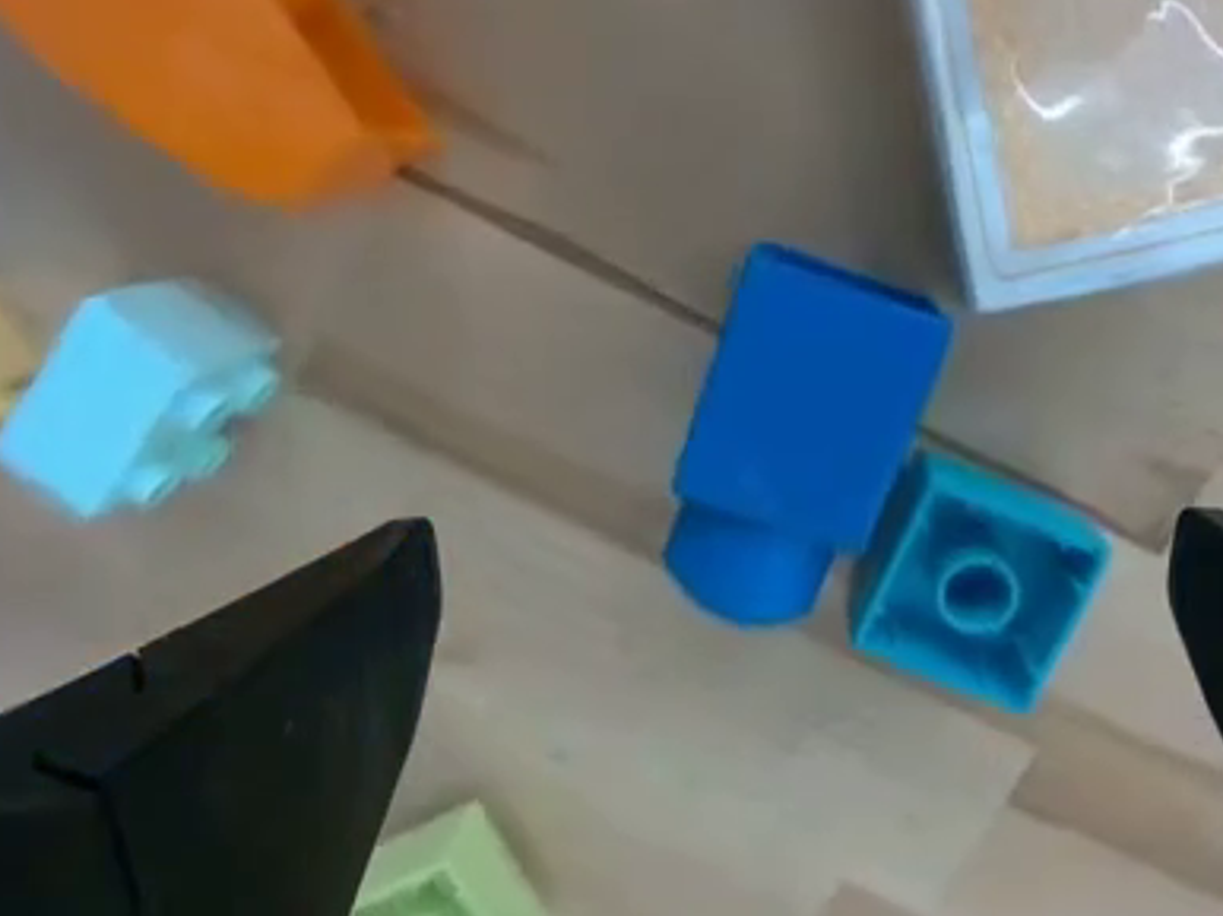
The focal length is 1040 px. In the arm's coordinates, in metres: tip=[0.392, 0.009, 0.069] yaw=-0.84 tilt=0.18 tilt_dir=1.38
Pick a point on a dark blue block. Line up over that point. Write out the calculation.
Dark blue block: pixel (803, 419)
Where the gripper would land: (837, 456)
Offset right in the image ~ -0.005 m
Offset up in the image ~ 0.005 m
Image right, in the arm's axes = (cos(yaw), sin(yaw)) = (cos(-0.84), sin(-0.84)) = (0.667, -0.745)
Image up, in the arm's axes = (-sin(yaw), cos(yaw)) = (0.745, 0.667)
Move = offset right * image right + offset up * image up = -0.005 * (0.667, -0.745) + 0.005 * (0.745, 0.667) = (0.000, 0.007) m
New position = tip + move = (0.392, 0.009) + (0.000, 0.007) = (0.392, 0.016) m
Distance to move = sqrt(0.000**2 + 0.007**2) = 0.007 m
Lined up before moving (within 0.02 m)? 0.007 < 0.02, so yes
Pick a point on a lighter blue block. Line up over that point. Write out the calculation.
Lighter blue block: pixel (977, 584)
Where the gripper would land: (837, 456)
Offset right in the image ~ 0.023 m
Offset up in the image ~ -0.026 m
Image right, in the arm's axes = (cos(yaw), sin(yaw)) = (cos(-0.84), sin(-0.84)) = (0.667, -0.745)
Image up, in the arm's axes = (-sin(yaw), cos(yaw)) = (0.745, 0.667)
Move = offset right * image right + offset up * image up = 0.023 * (0.667, -0.745) + (-0.026) * (0.745, 0.667) = (-0.004, -0.034) m
New position = tip + move = (0.392, 0.009) + (-0.004, -0.034) = (0.388, -0.025) m
Distance to move = sqrt((-0.004)**2 + (-0.034)**2) = 0.034 m
Lined up before moving (within 0.02 m)? 0.034 >= 0.02, so no
